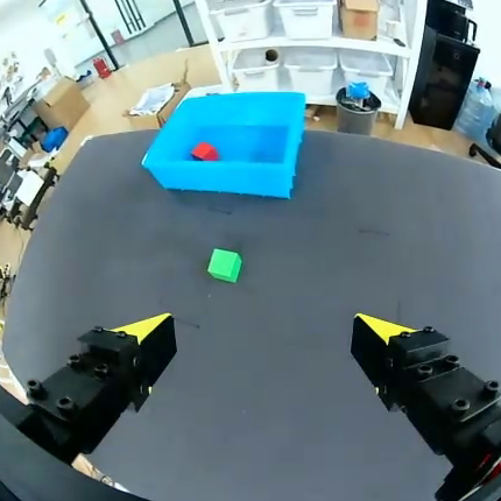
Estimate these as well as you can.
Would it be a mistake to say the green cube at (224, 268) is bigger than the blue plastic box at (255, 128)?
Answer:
Yes.
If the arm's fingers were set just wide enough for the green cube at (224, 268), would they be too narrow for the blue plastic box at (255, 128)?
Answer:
Yes.
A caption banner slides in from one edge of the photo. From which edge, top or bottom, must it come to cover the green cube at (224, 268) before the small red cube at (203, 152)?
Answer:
Bottom.
